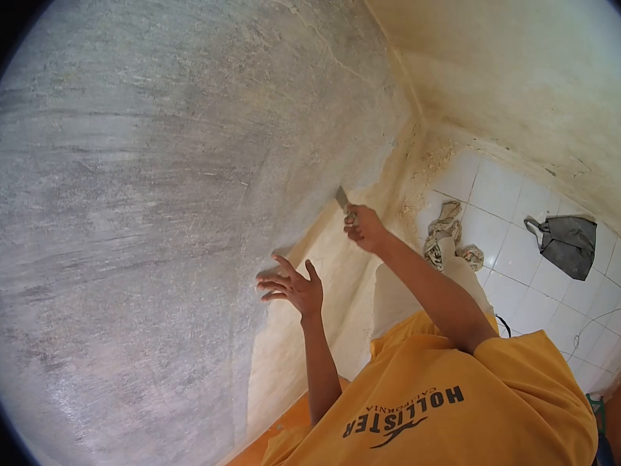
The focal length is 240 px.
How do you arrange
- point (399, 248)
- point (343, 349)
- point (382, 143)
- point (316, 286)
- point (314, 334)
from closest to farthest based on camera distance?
point (399, 248)
point (314, 334)
point (316, 286)
point (382, 143)
point (343, 349)

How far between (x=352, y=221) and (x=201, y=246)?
0.32m

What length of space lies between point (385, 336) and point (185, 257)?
50.5cm

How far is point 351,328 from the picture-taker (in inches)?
65.31

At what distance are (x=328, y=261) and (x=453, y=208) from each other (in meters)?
0.90

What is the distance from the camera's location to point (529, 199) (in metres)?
0.93

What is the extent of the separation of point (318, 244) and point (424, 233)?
906 millimetres

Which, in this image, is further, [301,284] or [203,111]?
[301,284]

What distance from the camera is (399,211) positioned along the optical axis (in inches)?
54.10

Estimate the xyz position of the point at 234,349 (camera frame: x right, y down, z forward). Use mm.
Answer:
(-192, 282, 519)

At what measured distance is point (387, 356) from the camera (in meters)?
0.42

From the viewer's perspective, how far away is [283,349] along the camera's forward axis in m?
0.80

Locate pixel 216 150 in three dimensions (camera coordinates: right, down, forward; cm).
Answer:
(-12.5, -10.9, 28.6)

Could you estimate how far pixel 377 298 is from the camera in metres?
0.78

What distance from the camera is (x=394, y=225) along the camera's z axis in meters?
1.38

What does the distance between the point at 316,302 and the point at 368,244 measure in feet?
0.58

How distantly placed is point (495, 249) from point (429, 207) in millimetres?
489

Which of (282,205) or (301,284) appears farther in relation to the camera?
(301,284)

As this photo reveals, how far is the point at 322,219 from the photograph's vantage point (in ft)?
2.07

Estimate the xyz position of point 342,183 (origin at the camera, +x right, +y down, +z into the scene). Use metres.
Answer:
(0.087, -0.136, 0.639)

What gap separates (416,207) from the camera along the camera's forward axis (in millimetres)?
1335

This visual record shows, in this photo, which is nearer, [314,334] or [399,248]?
[399,248]

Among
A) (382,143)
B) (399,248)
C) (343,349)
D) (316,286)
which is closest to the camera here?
(399,248)
